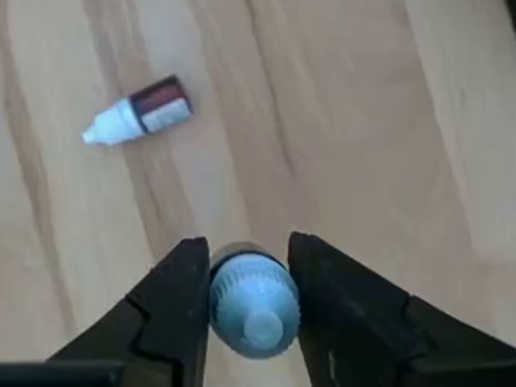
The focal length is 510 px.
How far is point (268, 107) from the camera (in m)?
0.226
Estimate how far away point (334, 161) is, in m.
0.225
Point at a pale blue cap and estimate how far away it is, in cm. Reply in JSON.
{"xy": [252, 307], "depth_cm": 8.3}
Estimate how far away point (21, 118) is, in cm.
23.1
